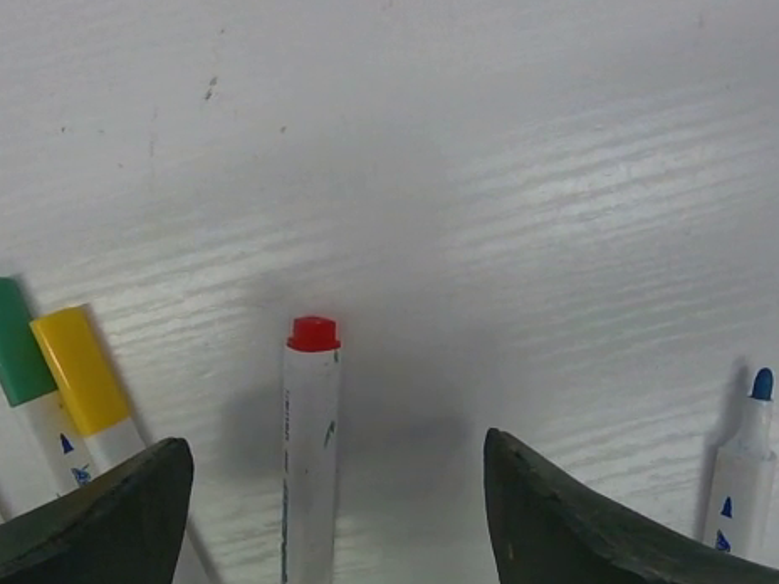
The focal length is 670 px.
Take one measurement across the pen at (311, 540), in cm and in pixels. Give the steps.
Actual size ≈ 1.3 cm
Edges: (282, 540), (333, 540)
Size in pixels = 333 - 282 = 51 px
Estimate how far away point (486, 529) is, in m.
0.167
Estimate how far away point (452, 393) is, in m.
0.161
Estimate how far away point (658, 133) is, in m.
0.148
